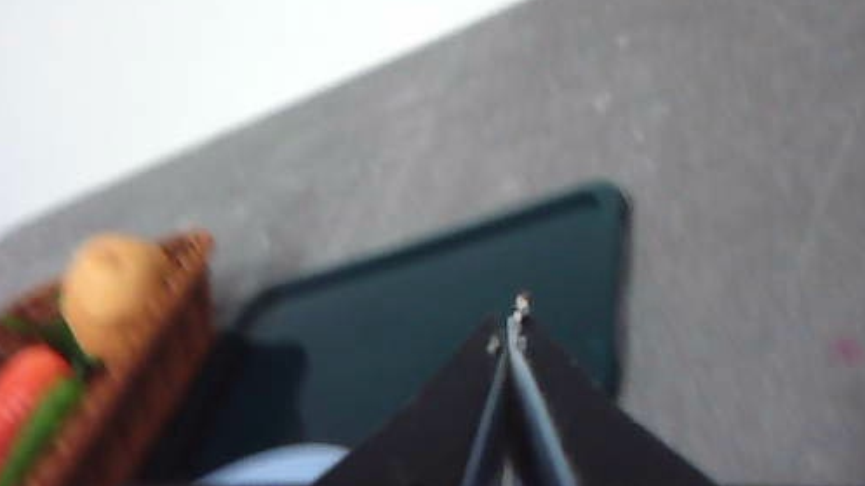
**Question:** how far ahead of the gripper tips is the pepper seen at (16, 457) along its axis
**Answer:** 9.9 in.

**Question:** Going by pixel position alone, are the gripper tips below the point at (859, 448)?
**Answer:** No.

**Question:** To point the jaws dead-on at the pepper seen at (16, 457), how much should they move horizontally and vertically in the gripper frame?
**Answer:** Left: 10.8 in, down: 9.0 in.

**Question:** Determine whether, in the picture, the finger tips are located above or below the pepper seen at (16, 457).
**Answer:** Above.

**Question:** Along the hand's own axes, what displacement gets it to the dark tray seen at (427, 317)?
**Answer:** Left: 1.7 in, down: 5.4 in, forward: 9.7 in.

